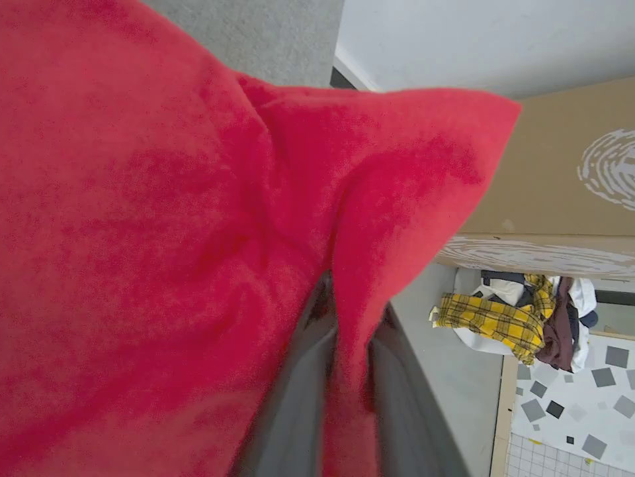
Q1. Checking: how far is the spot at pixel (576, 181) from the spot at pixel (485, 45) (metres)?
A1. Around 0.254m, point to point.

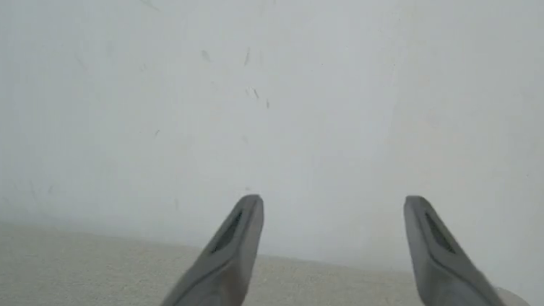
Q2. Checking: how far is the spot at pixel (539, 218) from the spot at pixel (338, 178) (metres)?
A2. Around 0.354m, point to point.

